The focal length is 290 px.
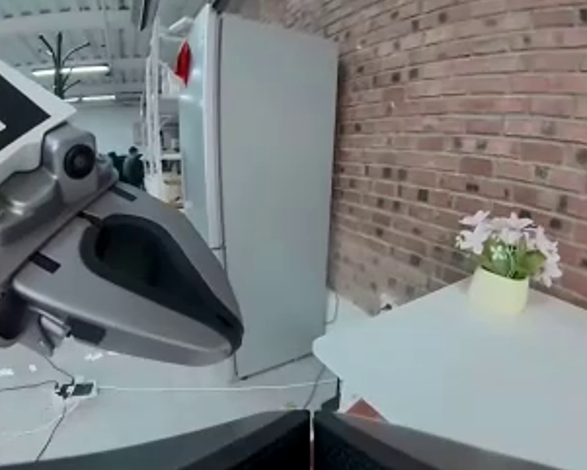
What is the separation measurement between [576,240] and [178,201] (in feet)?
7.724

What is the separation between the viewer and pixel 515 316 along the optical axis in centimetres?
50.6

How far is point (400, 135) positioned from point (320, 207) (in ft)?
1.527

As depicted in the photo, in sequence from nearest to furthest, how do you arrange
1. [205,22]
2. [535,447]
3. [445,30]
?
[535,447]
[445,30]
[205,22]

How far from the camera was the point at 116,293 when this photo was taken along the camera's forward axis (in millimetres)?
122

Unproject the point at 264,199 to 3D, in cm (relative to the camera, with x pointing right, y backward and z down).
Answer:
(-11.5, -116.5, -13.9)

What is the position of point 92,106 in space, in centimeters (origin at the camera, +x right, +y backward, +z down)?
(-407.9, -529.7, -268.7)

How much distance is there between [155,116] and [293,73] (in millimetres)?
1341

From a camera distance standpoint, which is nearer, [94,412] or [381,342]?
[381,342]

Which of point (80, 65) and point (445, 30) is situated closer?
point (445, 30)

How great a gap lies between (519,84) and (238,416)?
5.016ft

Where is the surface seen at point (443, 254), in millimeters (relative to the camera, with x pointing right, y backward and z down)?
(502, -914, 58)

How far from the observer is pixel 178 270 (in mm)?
157

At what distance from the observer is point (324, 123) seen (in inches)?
48.05

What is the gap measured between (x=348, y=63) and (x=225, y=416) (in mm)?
1624

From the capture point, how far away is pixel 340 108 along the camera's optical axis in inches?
51.40

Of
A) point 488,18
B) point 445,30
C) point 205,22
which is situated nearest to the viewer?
point 488,18

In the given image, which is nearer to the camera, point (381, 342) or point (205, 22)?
point (381, 342)

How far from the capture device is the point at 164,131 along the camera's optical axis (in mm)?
3088

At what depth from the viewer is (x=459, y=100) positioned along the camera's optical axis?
31.66 inches

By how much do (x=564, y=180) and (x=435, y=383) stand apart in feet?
2.058

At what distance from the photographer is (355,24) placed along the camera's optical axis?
1.137 meters

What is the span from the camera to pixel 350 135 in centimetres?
126.9
